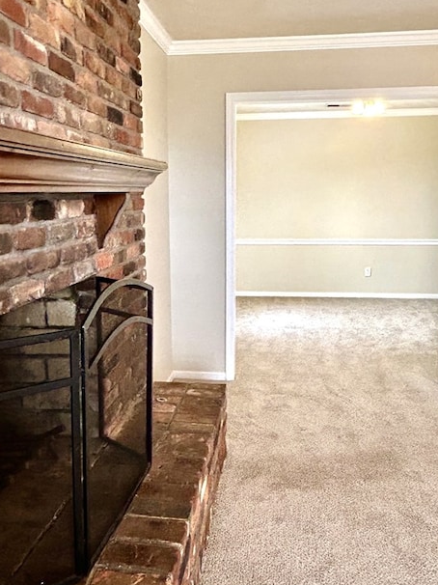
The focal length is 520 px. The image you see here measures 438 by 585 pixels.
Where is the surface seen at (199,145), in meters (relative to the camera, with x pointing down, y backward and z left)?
(-1.01, -3.61, 0.14)

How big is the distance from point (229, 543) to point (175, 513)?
1.66ft

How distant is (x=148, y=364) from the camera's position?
1.98 meters

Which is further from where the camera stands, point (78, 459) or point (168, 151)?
point (168, 151)

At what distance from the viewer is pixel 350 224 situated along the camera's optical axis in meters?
6.87

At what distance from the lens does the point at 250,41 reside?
3.39 metres

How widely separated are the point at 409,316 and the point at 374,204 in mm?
1625

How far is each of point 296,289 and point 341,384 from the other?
3.32m

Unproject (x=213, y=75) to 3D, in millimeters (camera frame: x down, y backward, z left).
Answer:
(-1451, -3518, 37)

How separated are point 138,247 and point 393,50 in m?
2.13

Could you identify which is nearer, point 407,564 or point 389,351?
point 407,564

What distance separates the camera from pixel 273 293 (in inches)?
280

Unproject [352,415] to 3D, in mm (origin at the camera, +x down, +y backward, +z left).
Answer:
(765, -3295, -830)

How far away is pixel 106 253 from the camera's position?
2107 mm

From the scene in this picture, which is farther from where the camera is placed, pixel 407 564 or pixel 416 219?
pixel 416 219

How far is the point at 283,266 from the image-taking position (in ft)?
23.1

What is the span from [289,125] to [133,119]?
457cm

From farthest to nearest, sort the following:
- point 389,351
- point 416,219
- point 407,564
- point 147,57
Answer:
point 416,219 → point 389,351 → point 147,57 → point 407,564

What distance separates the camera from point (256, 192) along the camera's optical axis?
6923 mm

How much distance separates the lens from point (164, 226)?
356 cm

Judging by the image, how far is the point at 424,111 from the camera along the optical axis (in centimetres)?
645

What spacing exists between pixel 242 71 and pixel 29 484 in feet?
9.80

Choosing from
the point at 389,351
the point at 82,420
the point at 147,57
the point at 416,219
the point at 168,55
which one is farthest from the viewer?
the point at 416,219
